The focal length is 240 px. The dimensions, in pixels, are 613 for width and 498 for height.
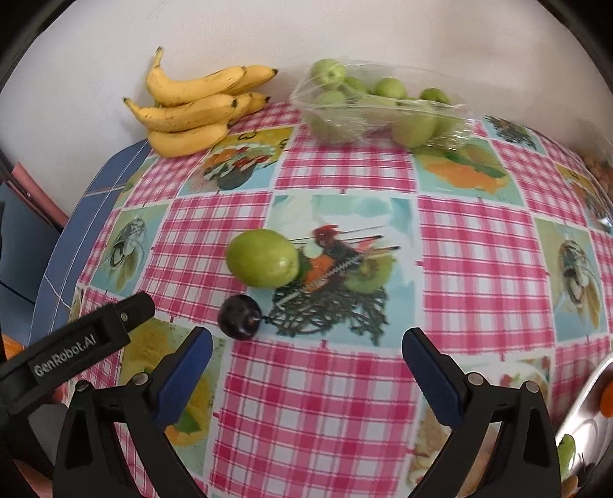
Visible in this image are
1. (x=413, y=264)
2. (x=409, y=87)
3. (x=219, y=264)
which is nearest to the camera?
(x=413, y=264)

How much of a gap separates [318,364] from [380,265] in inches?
3.00

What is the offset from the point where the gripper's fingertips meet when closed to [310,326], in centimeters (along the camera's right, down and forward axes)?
(0.2, 0.3, 1.6)

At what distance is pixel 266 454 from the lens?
0.362ft

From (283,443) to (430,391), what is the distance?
3.77 inches

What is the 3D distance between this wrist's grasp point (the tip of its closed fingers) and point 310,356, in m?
0.02

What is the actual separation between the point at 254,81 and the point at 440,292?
0.33 m

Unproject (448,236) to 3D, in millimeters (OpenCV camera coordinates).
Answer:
(107, -20, 151)

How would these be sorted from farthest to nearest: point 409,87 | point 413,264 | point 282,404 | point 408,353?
1. point 409,87
2. point 413,264
3. point 282,404
4. point 408,353

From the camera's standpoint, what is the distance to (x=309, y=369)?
0.435ft

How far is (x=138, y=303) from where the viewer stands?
0.12 m

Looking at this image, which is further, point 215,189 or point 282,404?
point 215,189

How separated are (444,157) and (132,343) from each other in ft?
1.13

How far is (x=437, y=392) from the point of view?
6.9 cm

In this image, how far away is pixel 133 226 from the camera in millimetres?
233

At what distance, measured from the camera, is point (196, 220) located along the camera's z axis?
0.683ft

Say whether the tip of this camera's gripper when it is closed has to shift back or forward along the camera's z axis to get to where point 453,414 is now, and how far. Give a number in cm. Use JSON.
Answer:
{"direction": "back", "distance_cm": 7.4}

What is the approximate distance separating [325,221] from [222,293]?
0.314 feet

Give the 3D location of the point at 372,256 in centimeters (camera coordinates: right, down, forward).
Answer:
(4.6, -0.5, 15.8)

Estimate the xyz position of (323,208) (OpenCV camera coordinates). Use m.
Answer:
(0.014, -0.043, 0.183)

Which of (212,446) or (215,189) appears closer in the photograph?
(212,446)

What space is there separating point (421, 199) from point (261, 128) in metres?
0.22

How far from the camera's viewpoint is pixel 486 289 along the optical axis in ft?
0.42

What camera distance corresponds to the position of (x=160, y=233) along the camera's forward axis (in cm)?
21.4

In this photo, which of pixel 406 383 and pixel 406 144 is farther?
pixel 406 144

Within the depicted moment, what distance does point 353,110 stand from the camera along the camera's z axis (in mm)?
164

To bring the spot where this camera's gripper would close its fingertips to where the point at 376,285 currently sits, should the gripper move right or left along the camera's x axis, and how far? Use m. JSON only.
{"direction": "right", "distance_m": 0.045}
